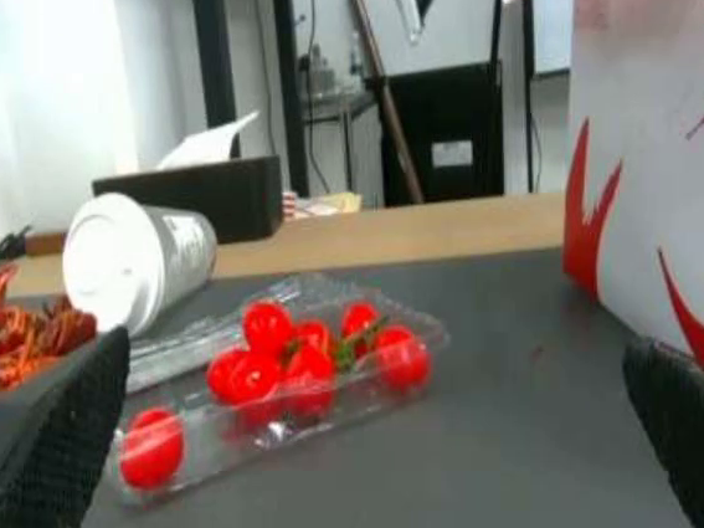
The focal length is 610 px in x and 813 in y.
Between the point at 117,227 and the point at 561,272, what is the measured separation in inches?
14.42

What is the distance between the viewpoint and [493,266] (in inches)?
21.98

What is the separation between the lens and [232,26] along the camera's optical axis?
113.3 cm

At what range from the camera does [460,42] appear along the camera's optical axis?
281.0 cm

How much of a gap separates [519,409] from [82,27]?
777 mm

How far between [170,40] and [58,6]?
0.174 metres

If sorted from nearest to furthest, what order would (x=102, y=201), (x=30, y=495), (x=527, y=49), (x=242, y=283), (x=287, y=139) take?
(x=30, y=495), (x=102, y=201), (x=242, y=283), (x=287, y=139), (x=527, y=49)

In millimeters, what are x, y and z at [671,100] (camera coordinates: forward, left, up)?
(297, -151, 58)

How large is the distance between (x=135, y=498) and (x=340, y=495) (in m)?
0.100

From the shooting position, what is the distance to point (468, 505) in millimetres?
261

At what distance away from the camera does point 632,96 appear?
1.091 ft

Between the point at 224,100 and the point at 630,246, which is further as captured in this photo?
the point at 224,100

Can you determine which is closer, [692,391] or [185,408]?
[692,391]

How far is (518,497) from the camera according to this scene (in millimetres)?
262

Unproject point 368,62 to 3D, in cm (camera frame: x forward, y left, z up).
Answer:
(289.2, -7.1, 70.3)

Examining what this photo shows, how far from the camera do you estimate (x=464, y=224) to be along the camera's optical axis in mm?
716

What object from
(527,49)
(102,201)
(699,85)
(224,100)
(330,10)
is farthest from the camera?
(330,10)

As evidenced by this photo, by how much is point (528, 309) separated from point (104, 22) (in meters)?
0.684

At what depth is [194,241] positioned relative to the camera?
0.556 meters

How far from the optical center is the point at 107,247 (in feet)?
1.546

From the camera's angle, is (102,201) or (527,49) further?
(527,49)

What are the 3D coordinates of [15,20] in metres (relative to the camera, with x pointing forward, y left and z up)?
(0.875, 0.493, 0.267)

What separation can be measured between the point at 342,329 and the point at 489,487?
0.152 metres
